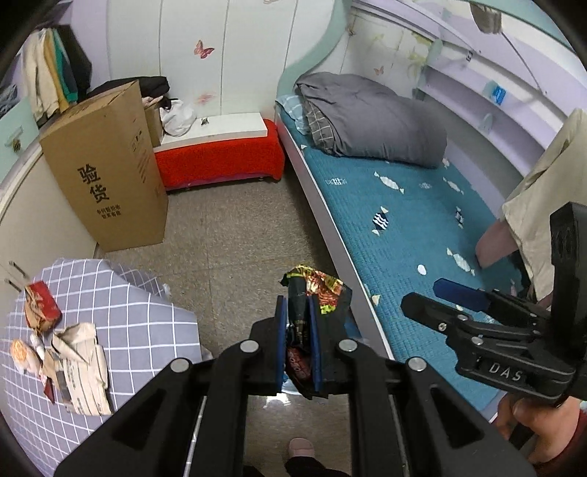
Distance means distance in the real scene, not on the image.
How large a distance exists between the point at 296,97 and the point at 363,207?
0.90 m

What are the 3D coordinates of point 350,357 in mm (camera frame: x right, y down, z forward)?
(19, 39, 70)

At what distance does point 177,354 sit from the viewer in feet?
0.79

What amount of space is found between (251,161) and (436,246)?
3.620 ft

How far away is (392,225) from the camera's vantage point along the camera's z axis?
82.1cm

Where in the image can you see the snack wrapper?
(310, 294)

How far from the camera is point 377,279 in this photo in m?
0.67

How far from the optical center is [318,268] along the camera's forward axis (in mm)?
1161

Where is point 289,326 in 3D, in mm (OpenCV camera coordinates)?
(-3, 39, 105)

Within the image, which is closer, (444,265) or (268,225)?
(444,265)

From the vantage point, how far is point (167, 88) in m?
0.92

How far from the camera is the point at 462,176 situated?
1.23 metres

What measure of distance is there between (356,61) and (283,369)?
175.2 centimetres

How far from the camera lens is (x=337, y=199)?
0.86 metres

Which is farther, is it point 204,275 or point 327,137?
point 204,275

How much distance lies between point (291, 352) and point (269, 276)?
1.02 metres

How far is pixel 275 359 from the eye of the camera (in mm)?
74

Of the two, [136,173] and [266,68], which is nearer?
[136,173]
